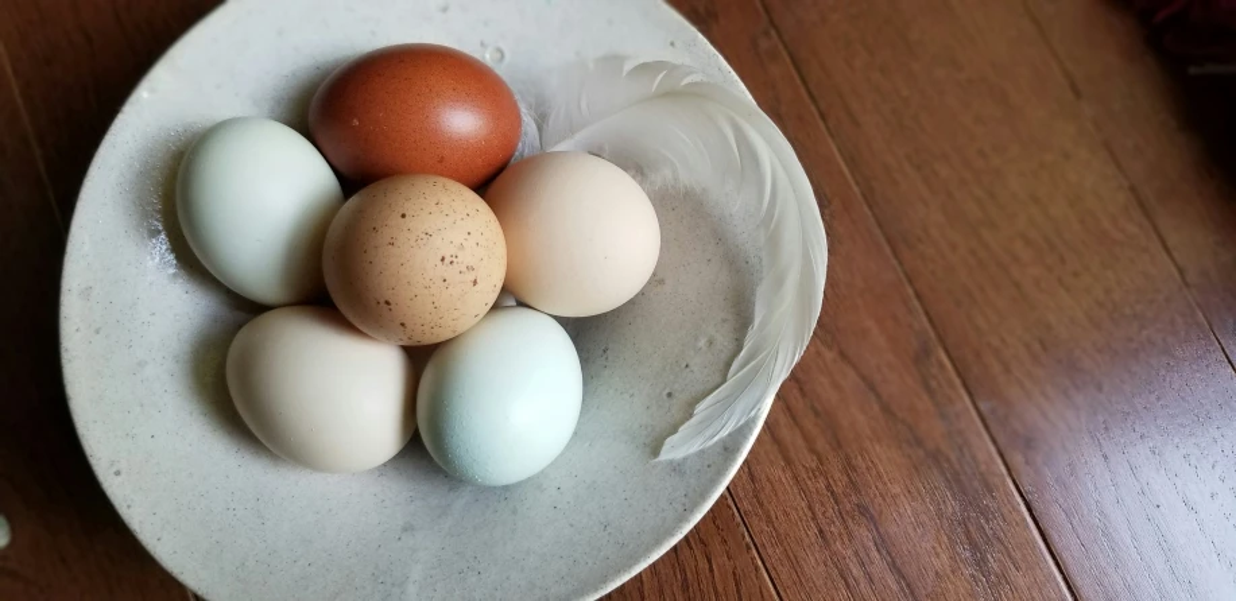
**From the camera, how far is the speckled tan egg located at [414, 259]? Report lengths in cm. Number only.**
29.4

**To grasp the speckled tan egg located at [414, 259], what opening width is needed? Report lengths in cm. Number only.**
4.3

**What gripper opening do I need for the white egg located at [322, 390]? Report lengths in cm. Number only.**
3.9

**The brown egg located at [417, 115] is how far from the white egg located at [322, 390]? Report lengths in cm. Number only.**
7.8

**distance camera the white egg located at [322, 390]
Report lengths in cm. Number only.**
30.2

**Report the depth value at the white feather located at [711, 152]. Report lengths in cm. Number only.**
34.0

